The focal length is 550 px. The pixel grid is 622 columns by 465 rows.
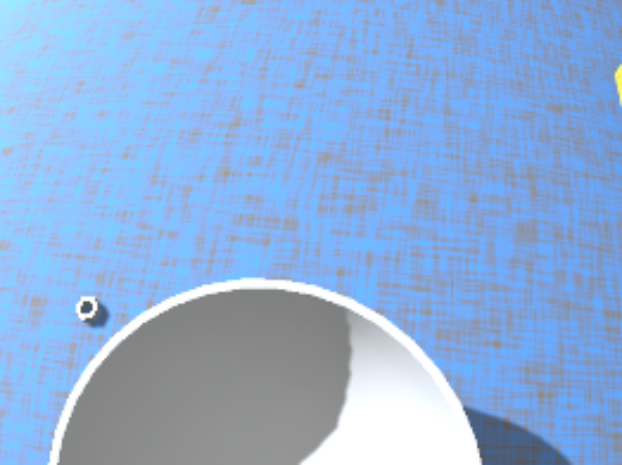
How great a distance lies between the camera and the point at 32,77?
0.302 m

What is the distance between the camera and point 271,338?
190 mm

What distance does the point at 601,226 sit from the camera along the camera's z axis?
0.238 metres

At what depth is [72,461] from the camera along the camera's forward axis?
15.5 cm

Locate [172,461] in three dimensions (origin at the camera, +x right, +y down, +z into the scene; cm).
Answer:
(-5.6, 8.2, 19.0)

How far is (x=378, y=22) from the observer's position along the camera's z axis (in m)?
0.304

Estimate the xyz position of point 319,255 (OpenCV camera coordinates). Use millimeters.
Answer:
(4, 10, 237)

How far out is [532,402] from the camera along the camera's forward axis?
20.1cm

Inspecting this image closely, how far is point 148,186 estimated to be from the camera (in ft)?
0.847

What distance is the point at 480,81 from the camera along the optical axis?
0.922 ft
